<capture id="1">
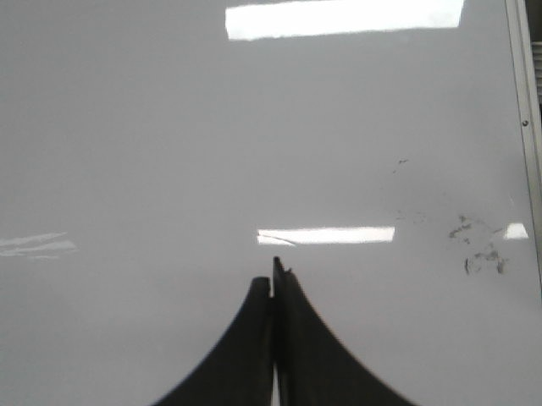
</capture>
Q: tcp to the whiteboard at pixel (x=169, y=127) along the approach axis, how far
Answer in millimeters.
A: 324 mm
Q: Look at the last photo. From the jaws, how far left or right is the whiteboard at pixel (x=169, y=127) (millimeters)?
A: 103 mm to the left
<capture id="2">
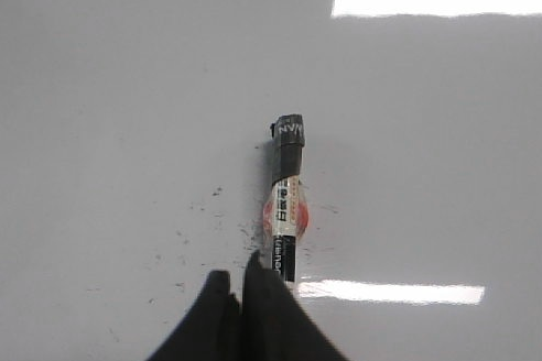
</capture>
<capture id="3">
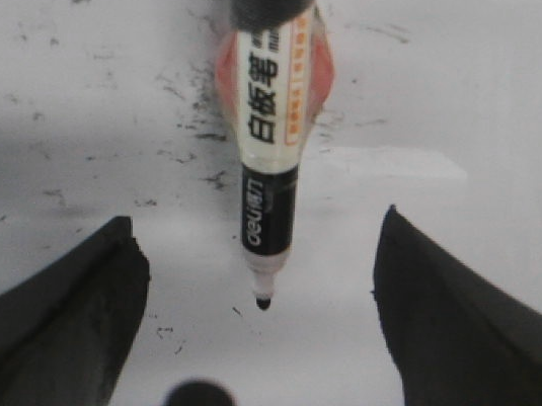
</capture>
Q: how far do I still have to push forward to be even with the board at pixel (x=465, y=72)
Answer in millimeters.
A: 31 mm
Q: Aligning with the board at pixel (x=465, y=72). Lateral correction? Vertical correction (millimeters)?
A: 53 mm to the right and 43 mm up
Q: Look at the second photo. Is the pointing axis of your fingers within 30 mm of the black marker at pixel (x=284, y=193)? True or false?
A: False
